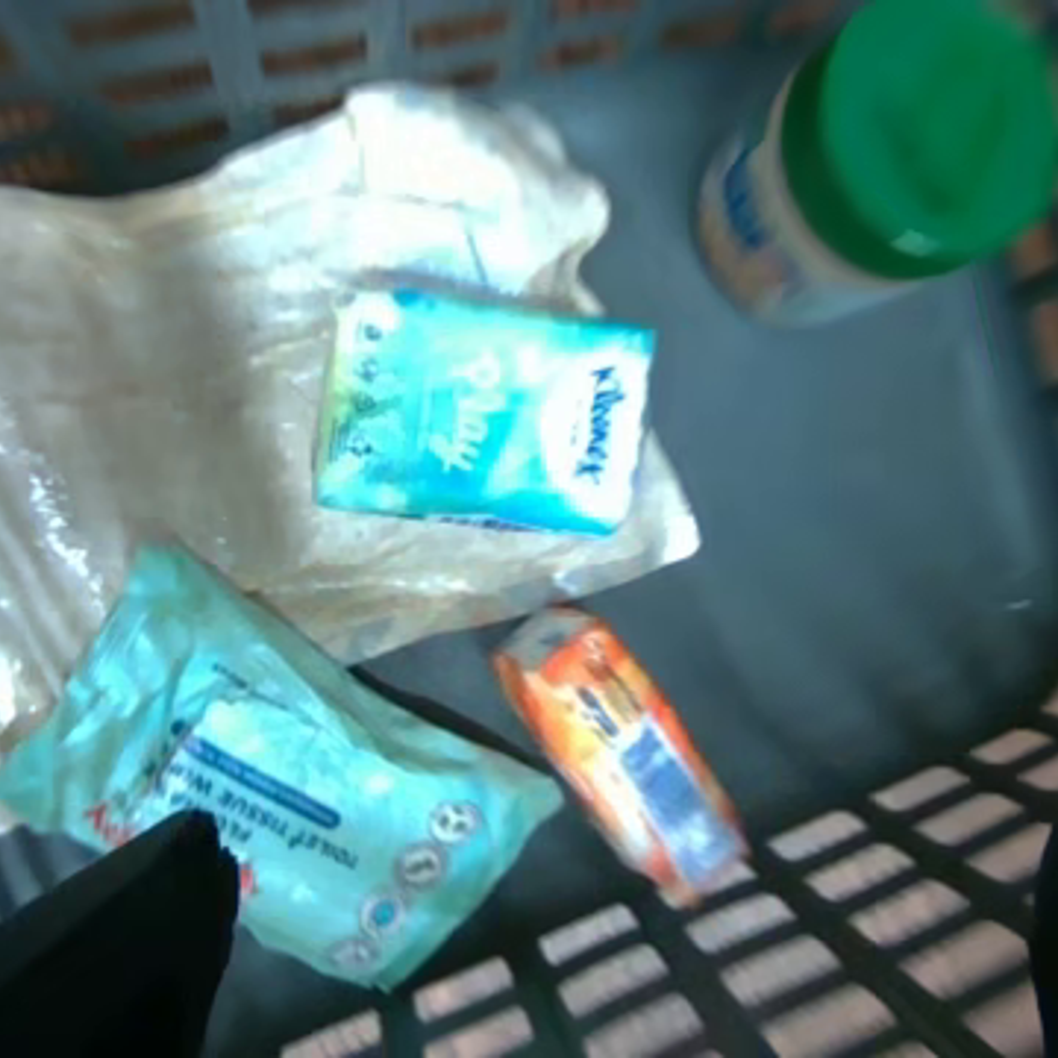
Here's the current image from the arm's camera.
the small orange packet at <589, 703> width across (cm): 3
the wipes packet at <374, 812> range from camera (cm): 24
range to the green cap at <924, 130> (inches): 9
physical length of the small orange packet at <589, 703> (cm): 8
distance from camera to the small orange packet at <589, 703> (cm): 24
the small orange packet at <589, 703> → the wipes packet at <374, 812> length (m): 0.06
